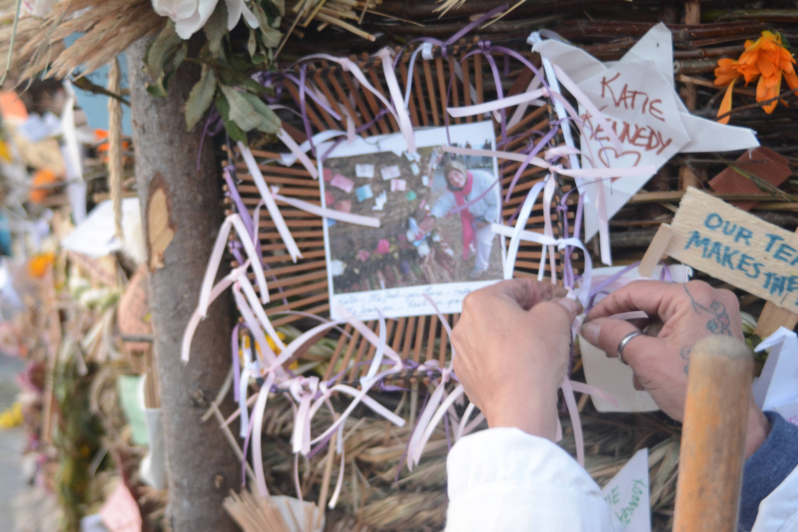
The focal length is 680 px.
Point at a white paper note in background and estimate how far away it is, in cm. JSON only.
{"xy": [639, 113], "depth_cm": 53.9}
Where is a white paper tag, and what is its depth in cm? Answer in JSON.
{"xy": [613, 367], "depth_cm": 55.8}
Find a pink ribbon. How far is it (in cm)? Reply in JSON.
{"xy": [270, 202], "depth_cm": 57.8}
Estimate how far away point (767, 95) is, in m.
0.53
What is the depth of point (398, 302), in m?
0.57
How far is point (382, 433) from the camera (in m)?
0.62
